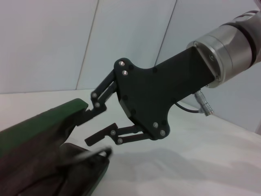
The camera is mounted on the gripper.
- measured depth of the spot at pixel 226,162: 47.4 centimetres
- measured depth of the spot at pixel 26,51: 44.4 centimetres
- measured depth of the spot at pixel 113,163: 34.2 centimetres
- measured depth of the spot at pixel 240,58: 25.6 centimetres
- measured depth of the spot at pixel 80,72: 58.3 centimetres
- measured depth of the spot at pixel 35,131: 19.8 centimetres
